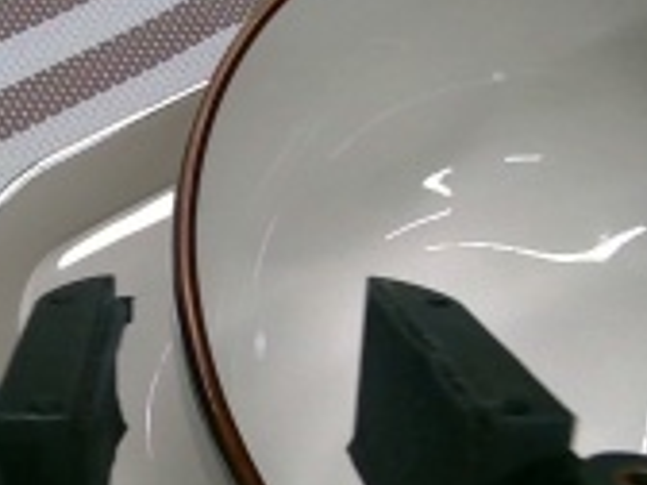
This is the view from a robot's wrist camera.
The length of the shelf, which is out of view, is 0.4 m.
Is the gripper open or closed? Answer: The gripper is open.
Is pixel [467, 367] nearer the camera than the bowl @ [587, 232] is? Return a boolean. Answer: True
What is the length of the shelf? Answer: 0.4 m
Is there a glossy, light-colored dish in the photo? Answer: Yes, there is a glossy, light-colored dish in the photo.
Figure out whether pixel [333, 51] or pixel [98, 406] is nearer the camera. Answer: The closer one is pixel [98, 406].
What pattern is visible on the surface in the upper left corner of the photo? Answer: The surface has broad stripes, some of which are covered with small light dots.
